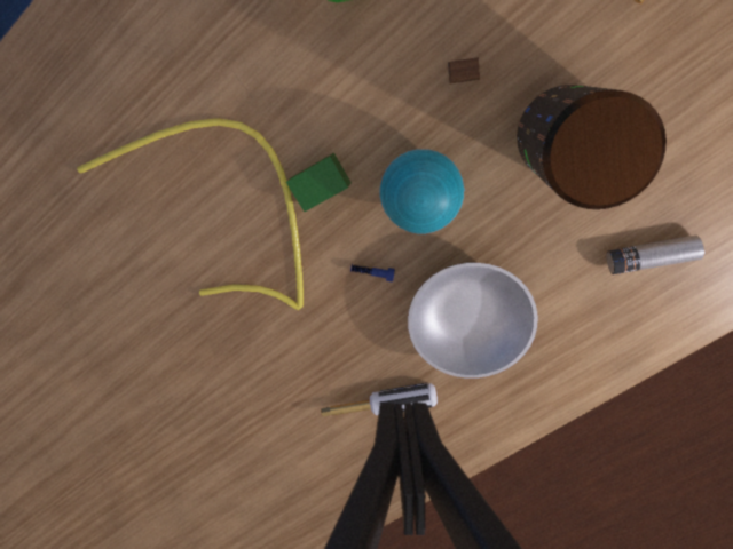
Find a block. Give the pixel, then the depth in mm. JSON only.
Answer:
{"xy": [318, 182], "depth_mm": 448}

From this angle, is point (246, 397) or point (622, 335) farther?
point (246, 397)

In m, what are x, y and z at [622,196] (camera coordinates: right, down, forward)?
(0.162, -0.050, 0.344)

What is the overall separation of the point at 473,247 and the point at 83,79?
36.4 cm

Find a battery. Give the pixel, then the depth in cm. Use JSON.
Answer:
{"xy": [655, 254], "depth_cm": 44.5}

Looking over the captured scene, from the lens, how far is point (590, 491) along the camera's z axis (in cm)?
146.5

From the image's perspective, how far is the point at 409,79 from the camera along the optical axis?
435 mm

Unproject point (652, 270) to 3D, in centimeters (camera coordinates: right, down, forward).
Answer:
(24.8, -0.3, 47.1)

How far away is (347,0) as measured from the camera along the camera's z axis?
411 mm

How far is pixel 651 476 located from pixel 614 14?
137.7cm

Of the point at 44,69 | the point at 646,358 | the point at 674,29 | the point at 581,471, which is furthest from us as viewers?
the point at 581,471

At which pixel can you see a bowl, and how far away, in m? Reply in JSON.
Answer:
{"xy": [472, 320], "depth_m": 0.500}

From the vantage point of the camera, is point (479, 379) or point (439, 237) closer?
point (439, 237)

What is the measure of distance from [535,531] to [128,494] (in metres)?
1.269

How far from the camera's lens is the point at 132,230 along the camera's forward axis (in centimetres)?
50.5

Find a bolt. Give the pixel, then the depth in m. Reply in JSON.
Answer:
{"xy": [375, 271], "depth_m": 0.486}

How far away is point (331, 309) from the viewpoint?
0.514 m

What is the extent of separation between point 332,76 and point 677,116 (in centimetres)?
27.4

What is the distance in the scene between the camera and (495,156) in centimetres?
44.9

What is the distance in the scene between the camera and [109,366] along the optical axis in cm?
56.2

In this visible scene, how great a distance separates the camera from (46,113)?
47.3cm

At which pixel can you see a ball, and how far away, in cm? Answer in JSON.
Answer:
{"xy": [422, 191], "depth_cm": 39.9}

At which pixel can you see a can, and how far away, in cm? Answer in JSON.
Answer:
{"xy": [592, 144], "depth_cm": 33.4}
